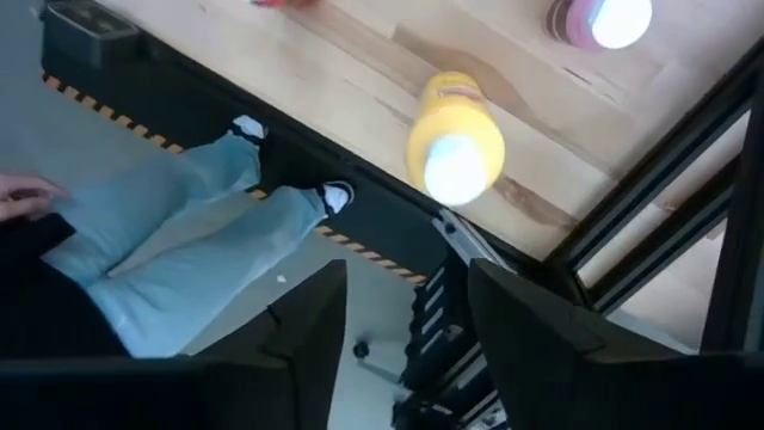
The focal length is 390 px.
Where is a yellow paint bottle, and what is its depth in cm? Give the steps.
Pixel: (454, 142)
Opposite edges: (413, 126), (504, 154)
Size in the image = √((504 − 413)² + (154 − 126)²) = 95 px
Real size ≈ 4.6 cm
Depth = focal length × real size / size in the image = 390 × 4.6 / 95 = 18.9 cm
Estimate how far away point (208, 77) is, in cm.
33.2
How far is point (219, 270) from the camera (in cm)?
77.5
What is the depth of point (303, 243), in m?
1.453
